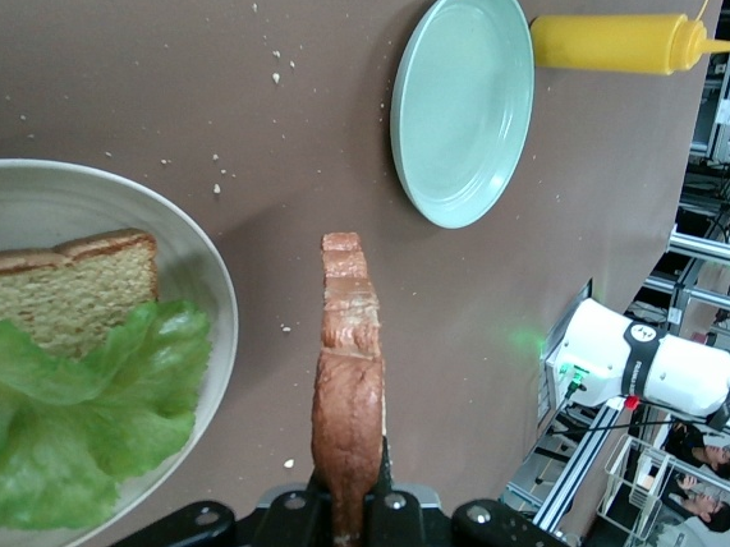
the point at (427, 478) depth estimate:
24.1 inches.
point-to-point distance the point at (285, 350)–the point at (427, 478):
13.5 inches.
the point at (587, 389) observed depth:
32.3 inches.
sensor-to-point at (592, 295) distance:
35.9 inches.
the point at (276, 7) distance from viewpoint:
11.0 inches.
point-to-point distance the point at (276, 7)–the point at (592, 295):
32.1 inches.
